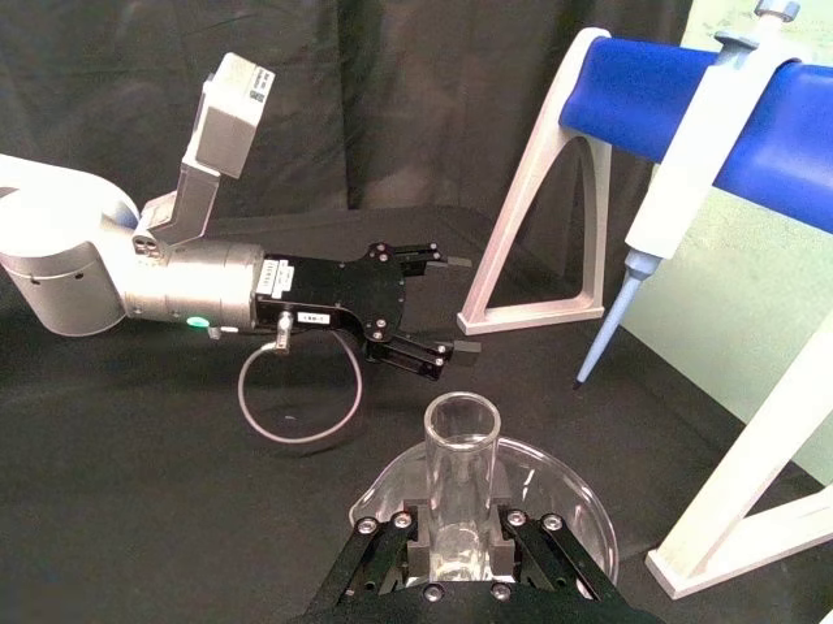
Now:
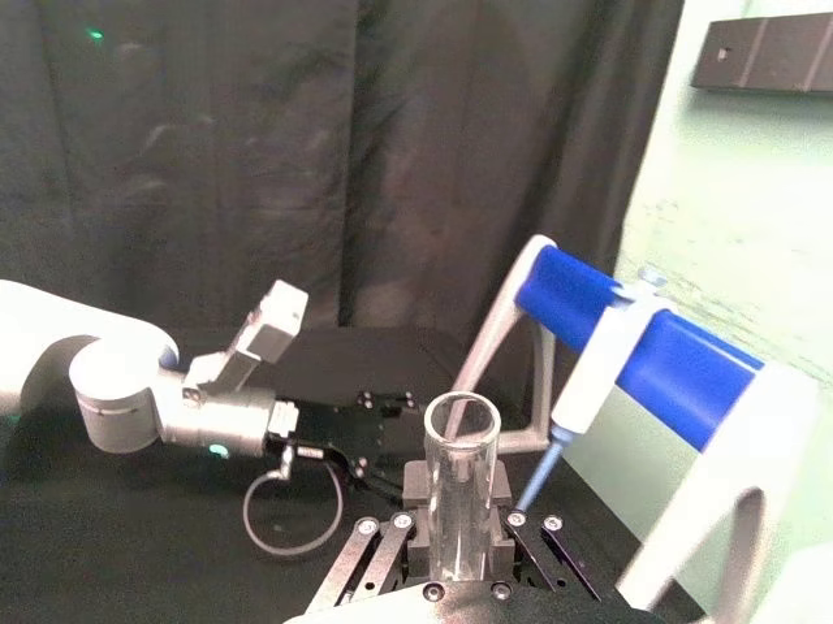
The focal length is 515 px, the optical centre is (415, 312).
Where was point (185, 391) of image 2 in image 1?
[137, 244]
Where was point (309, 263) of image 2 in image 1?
[305, 133]
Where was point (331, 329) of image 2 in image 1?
[340, 212]
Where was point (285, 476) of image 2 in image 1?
[284, 347]
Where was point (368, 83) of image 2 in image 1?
out of view
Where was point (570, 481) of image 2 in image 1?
[633, 348]
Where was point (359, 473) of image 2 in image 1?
[378, 337]
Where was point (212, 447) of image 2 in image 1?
[191, 320]
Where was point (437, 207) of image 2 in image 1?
[450, 51]
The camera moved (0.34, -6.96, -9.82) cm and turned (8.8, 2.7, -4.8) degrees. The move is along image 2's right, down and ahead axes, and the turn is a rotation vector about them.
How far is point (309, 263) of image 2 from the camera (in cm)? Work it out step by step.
Same point in image 1: (305, 133)
Lens distortion: small
With the camera's turn undone = (305, 133) rotated by (-8.8, -2.7, 4.8) degrees = (296, 207)
Parallax in y = 207 - 263 = -56 px
Pixels from centre = 207 - 312 = -105 px
Depth = (focal length * move down - pixels from centre * move ahead) / parallax = (515 * (-6.96) - (-105) * (-9.82)) / (-56) = (-3584.4 - 1031.1) / (-56) = -4615.5 / (-56) = 82.4 cm
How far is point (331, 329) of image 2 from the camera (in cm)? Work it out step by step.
Same point in image 1: (340, 212)
Lens distortion: small
With the camera's turn undone = (340, 212) rotated by (-8.8, -2.7, 4.8) degrees = (322, 285)
Parallax in y = 285 - 329 = -44 px
Pixels from centre = 285 - 312 = -27 px
Depth = (focal length * move down - pixels from centre * move ahead) / parallax = (515 * (-6.96) - (-27) * (-9.82)) / (-44) = (-3584.4 - 265.14) / (-44) = -3849.54 / (-44) = 87.5 cm
